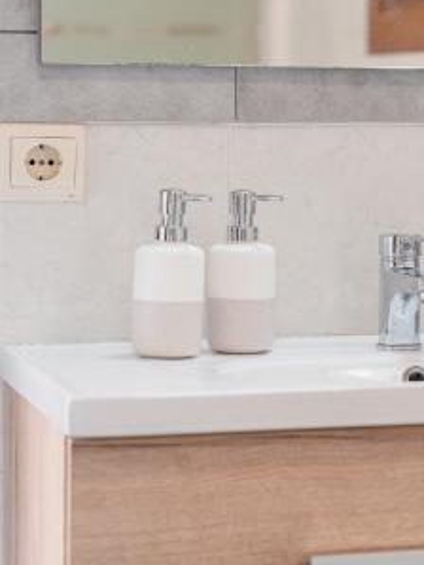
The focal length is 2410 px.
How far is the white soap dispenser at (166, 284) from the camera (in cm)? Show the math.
Edges: (173, 187), (166, 358)
Real size ~ 16.9 cm
Apparent size = sqrt((173 - 166)**2 + (358 - 187)**2) = 171 px
Distance = focal length * real size / apparent size = 2410 * 16.9 / 171 = 238.2 cm
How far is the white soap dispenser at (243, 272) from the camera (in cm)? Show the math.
Edges: (245, 189), (236, 354)
Real size ~ 16.8 cm
Apparent size = sqrt((245 - 236)**2 + (354 - 189)**2) = 165 px
Distance = focal length * real size / apparent size = 2410 * 16.8 / 165 = 245.4 cm
